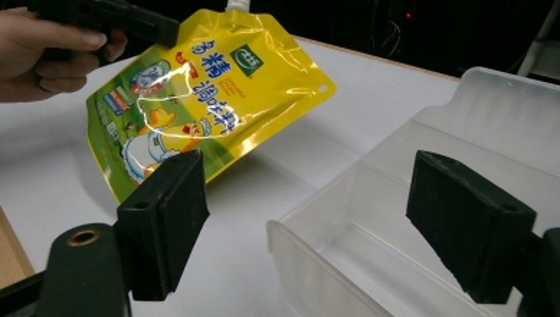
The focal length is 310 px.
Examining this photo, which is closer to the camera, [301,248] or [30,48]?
[301,248]

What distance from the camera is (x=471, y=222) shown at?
0.245ft

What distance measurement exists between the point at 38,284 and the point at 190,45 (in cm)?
26.9

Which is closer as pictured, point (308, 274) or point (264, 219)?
point (308, 274)

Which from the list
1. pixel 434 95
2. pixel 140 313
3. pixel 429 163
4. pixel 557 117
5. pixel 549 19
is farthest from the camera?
pixel 549 19

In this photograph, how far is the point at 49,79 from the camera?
0.981 ft

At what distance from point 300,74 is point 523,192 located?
0.188 metres

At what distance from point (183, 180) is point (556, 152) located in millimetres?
292

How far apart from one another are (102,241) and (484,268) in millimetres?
83

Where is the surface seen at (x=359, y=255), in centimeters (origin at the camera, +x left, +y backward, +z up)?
(-5.7, -22.5, -7.0)

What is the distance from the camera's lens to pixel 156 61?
295mm

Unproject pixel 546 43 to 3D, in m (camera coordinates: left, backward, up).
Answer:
(-1.217, -1.419, 0.524)

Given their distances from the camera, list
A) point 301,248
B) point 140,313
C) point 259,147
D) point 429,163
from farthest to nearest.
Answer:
1. point 259,147
2. point 140,313
3. point 301,248
4. point 429,163

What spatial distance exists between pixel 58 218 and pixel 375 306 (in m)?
0.276

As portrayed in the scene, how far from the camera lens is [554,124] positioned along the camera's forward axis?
238 mm

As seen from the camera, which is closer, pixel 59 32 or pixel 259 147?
pixel 59 32

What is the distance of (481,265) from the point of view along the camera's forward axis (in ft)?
0.235

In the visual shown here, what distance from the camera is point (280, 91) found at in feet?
0.869

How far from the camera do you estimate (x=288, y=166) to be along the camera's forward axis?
315 mm

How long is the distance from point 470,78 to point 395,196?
138mm

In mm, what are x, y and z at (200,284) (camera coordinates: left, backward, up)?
(56, -219, -88)

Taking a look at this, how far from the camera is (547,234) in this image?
65 millimetres

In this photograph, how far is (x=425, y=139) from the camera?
253 mm
